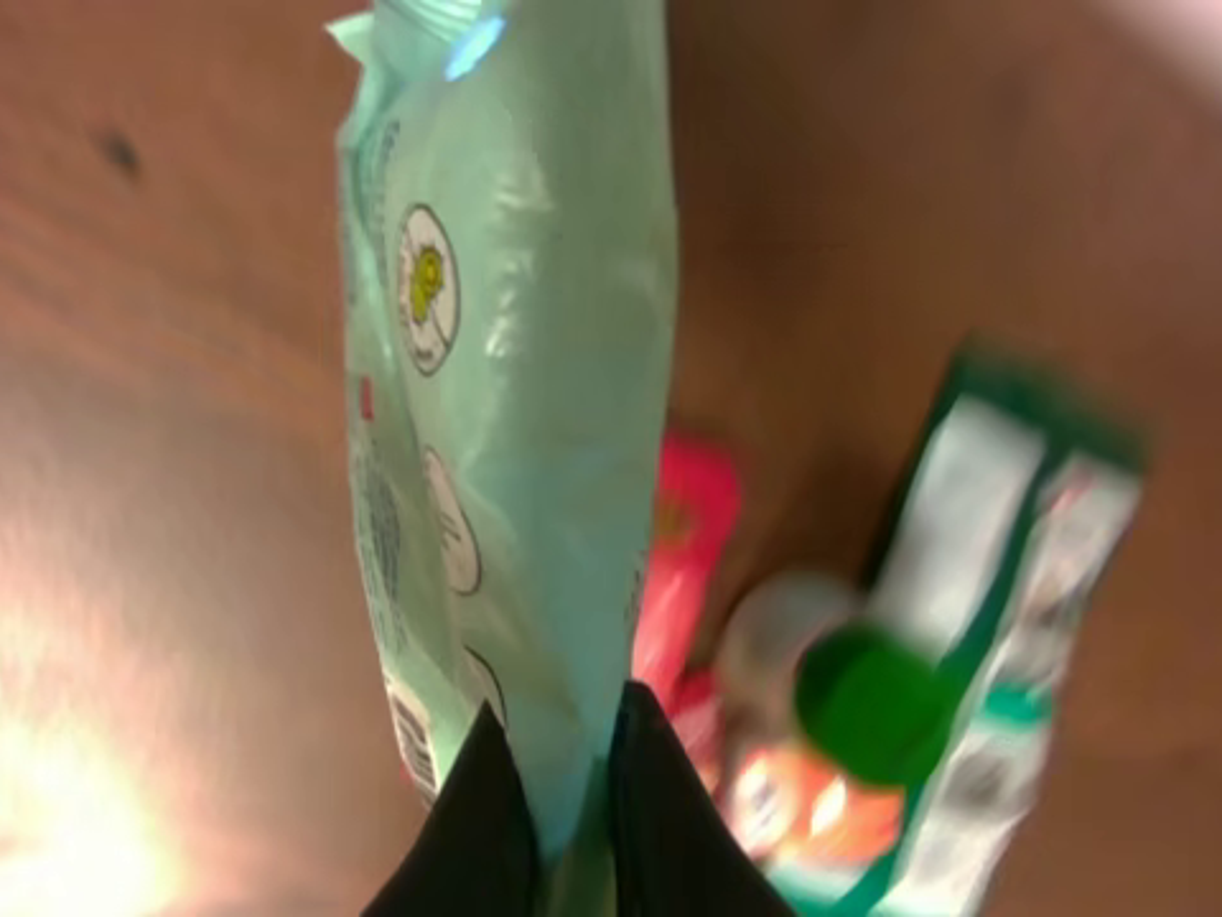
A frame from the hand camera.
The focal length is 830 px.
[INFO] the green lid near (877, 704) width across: 6.4 centimetres
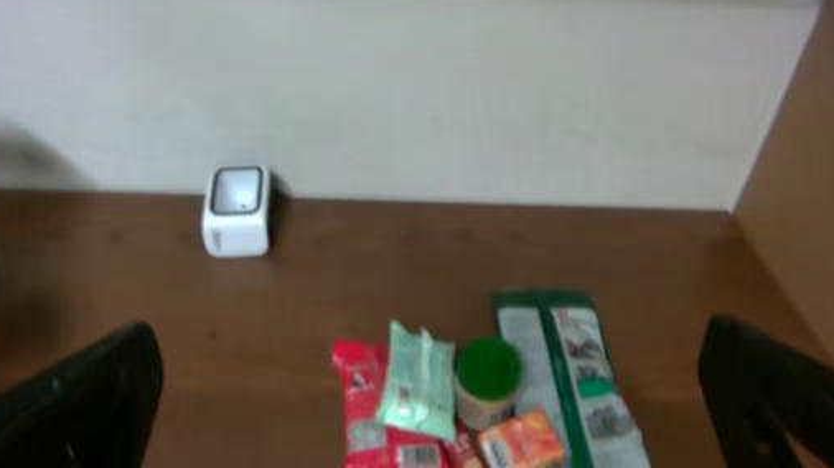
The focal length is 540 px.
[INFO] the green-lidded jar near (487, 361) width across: 6.2 centimetres
